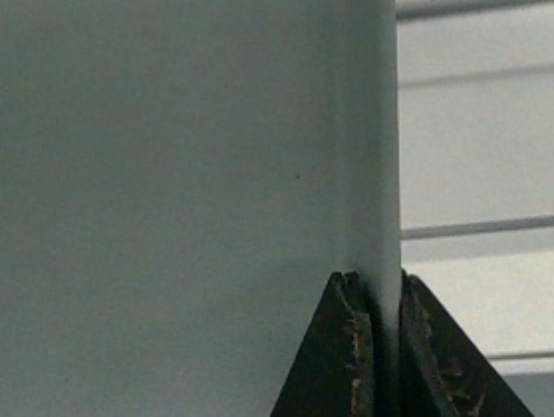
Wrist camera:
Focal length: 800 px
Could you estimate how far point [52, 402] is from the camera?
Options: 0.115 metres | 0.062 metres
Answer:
0.115 metres
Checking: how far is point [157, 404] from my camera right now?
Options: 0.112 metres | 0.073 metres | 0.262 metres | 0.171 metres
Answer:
0.112 metres
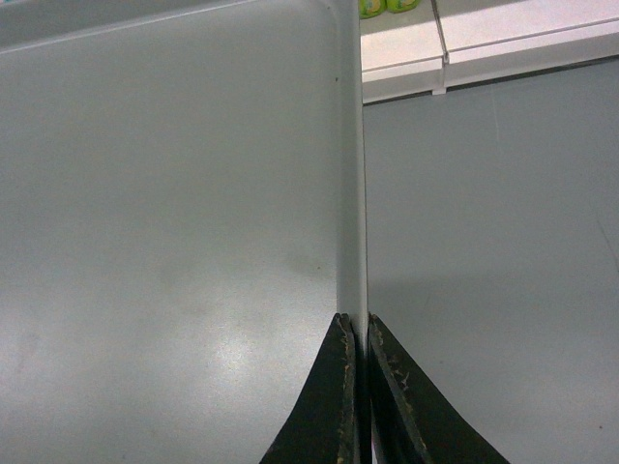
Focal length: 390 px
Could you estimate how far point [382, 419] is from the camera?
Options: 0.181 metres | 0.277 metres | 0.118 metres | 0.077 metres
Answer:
0.077 metres
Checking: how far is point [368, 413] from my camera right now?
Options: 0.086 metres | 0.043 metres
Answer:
0.086 metres
